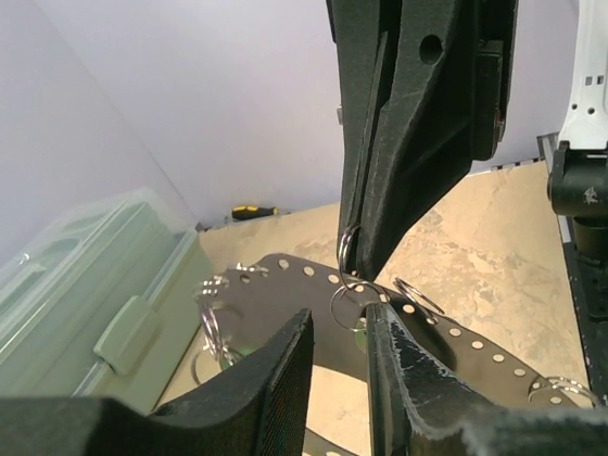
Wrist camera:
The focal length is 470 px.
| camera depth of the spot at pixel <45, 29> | 860 mm |
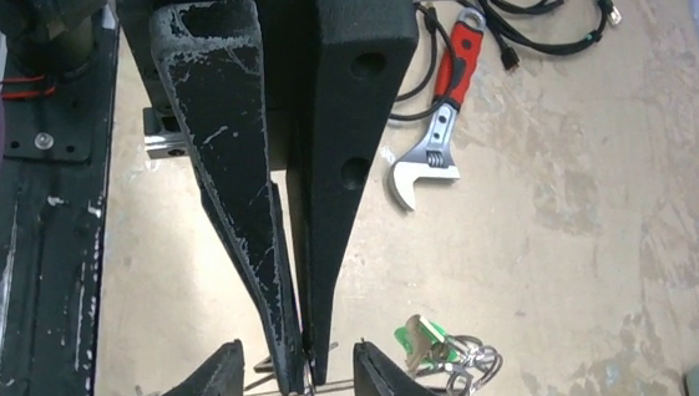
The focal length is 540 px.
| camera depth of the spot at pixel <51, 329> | 373 mm |
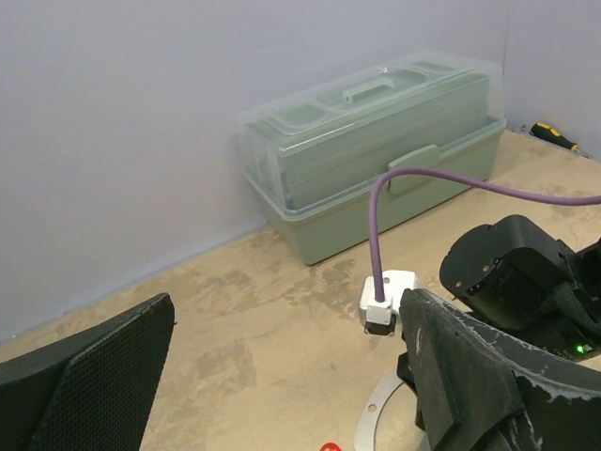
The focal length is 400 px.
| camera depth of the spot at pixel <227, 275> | 674 mm |
